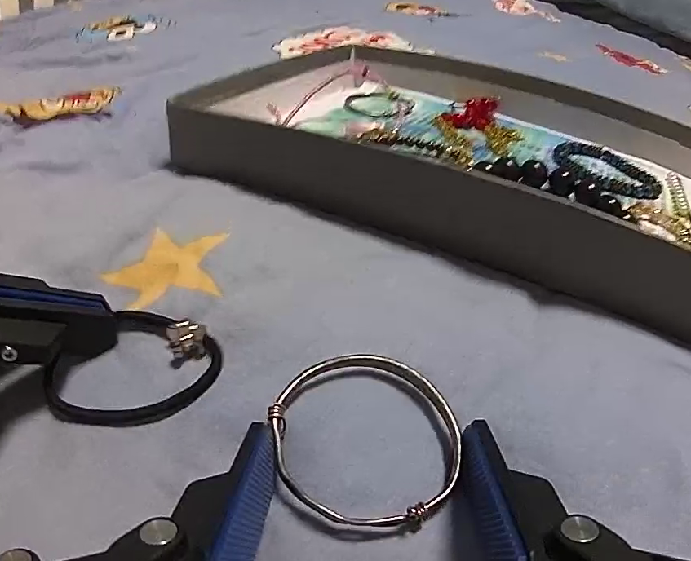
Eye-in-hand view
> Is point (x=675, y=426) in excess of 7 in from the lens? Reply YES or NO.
NO
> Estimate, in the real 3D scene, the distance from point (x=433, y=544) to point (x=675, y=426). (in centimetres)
8.1 cm
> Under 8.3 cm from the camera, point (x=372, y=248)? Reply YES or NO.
NO
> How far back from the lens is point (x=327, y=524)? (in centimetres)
11.0 cm
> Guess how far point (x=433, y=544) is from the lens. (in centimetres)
10.4 cm
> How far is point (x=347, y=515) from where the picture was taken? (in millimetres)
111 mm
